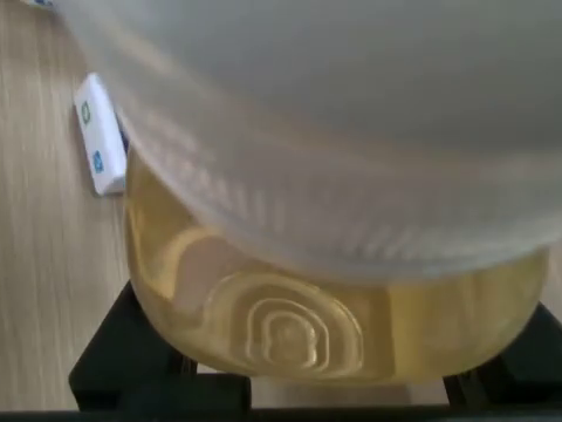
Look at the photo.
1. So is point [27, 254] further from the camera than 60cm, would you say? (Y/N)
N
2. Please report the distance between the lens and point [50, 257]. Measure in centimetres.
30.6cm
3. Quick one: depth of point [59, 145] (centimetres)?
32.8cm
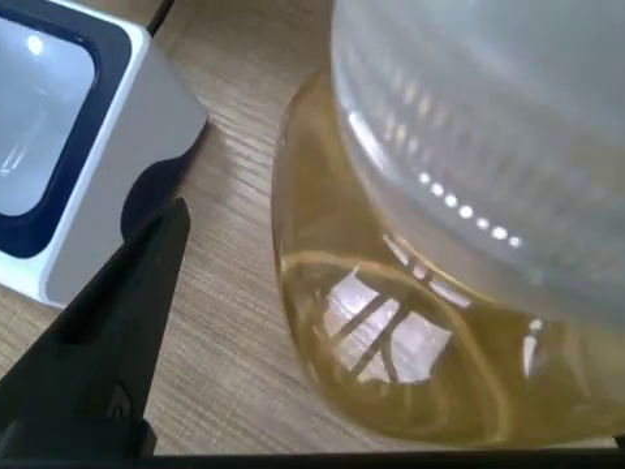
4. So is point [505, 171] further from the camera than 40cm, would you say? (Y/N)
N
5. Please report the distance between the lens and point [21, 197]. Measure in centimetres.
14.9cm
6. Quick one: depth of point [61, 60] (centimetres)?
15.3cm
